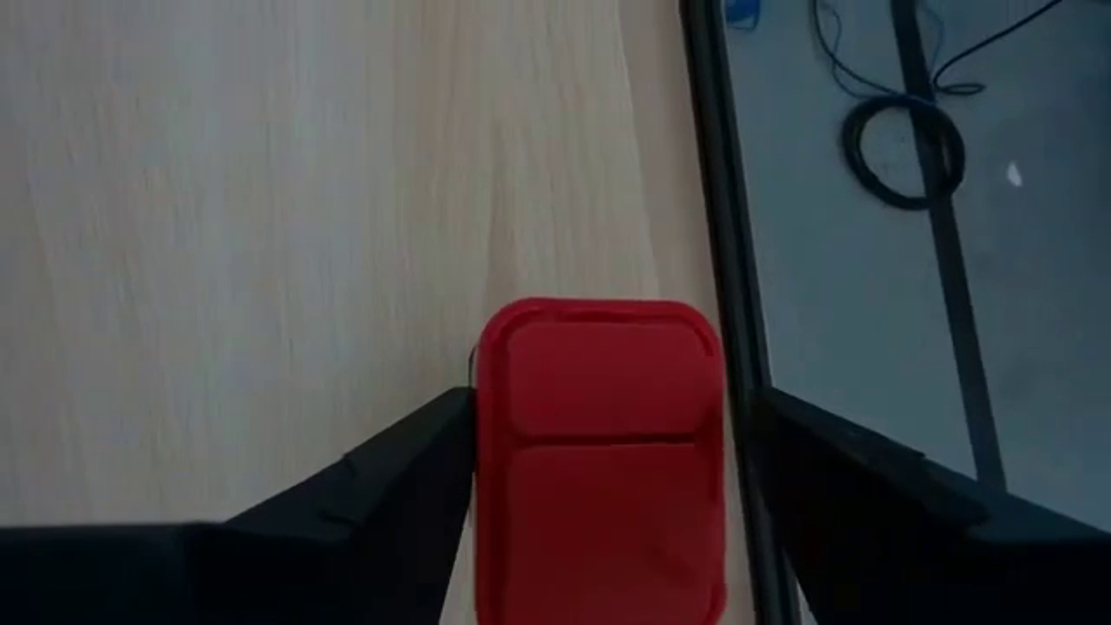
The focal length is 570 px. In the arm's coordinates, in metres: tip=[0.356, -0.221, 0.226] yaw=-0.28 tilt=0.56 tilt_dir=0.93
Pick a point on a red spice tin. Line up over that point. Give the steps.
Red spice tin: at (598, 453)
Spot straight below the gripper: (614, 409)
Gap right in the image ≈ -0.004 m
Gap up in the image ≈ -0.008 m
Image right, in the arm's axes = (cos(yaw), sin(yaw)) = (cos(-0.28), sin(-0.28)) = (0.961, -0.276)
Image up, in the arm's axes = (-sin(yaw), cos(yaw)) = (0.276, 0.961)
Move = gap right × image right + gap up × image up = -0.004 × (0.961, -0.276) + (-0.008) × (0.276, 0.961) = (-0.006, -0.007) m
Goal = tip + move = (0.356, -0.221) + (-0.006, -0.007) = (0.350, -0.228) m
Distance to move = √((-0.006)² + (-0.007)²) = 0.009 m
Lined up before moving (within 0.02 m)? 0.009 < 0.02, so yes
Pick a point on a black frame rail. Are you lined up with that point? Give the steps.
Black frame rail: at (738, 261)
Spot straight below the gripper: (614, 409)
Gap right in the image ≈ 0.140 m
Gap up in the image ≈ 0.086 m
Image right, in the arm's axes = (cos(yaw), sin(yaw)) = (cos(-0.28), sin(-0.28)) = (0.961, -0.276)
Image up, in the arm's axes = (-sin(yaw), cos(yaw)) = (0.276, 0.961)
Move = gap right × image right + gap up × image up = 0.140 × (0.961, -0.276) + 0.086 × (0.276, 0.961) = (0.158, 0.044) m
Goal = tip + move = (0.356, -0.221) + (0.158, 0.044) = (0.514, -0.177) m
Distance to move = √(0.158² + 0.044²) = 0.164 m
Lined up (within 0.02 m)? 0.164 ≥ 0.02, so no
